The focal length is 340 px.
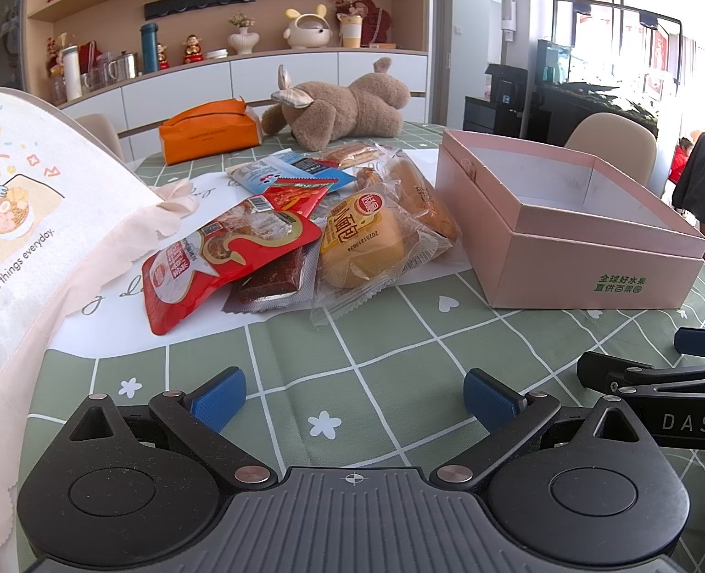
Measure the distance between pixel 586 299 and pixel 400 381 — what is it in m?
0.140

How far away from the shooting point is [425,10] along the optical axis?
110.1cm

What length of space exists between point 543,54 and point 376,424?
8.191ft

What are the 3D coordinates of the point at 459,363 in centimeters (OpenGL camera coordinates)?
(5.4, -3.9, -16.4)

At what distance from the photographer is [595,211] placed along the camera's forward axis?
1.036ft

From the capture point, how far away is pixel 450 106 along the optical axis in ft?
9.280

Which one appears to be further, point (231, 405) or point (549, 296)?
point (549, 296)

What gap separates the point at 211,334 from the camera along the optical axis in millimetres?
180

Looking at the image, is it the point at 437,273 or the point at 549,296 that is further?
the point at 437,273

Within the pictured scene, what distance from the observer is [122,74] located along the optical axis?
0.861m

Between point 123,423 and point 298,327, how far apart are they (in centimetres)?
12.2

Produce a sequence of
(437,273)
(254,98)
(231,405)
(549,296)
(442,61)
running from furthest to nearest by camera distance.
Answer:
1. (442,61)
2. (254,98)
3. (437,273)
4. (549,296)
5. (231,405)

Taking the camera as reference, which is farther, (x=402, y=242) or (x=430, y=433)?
(x=402, y=242)

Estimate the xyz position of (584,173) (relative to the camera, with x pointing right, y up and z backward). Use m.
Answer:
(0.273, 0.134, -0.321)

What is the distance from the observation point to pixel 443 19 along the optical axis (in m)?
2.357

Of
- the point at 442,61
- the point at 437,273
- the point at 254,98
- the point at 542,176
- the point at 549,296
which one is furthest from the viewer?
the point at 442,61

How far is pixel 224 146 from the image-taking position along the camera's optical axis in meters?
0.470

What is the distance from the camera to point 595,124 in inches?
34.16

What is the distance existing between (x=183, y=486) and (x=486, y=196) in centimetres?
21.3

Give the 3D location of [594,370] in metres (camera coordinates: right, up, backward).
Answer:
(0.120, -0.041, -0.136)

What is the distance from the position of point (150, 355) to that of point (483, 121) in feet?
7.852

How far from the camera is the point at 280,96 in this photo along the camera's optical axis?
41.6 cm

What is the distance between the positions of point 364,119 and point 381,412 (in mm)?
484
